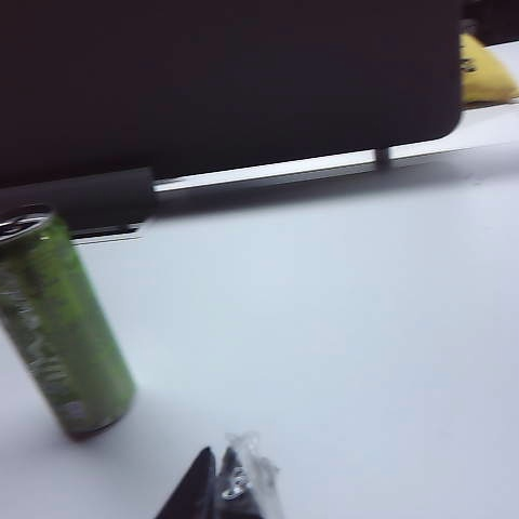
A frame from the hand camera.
So how long's the metal can at pixel (x=20, y=254)? Give it in mm.

It's 150 mm long.

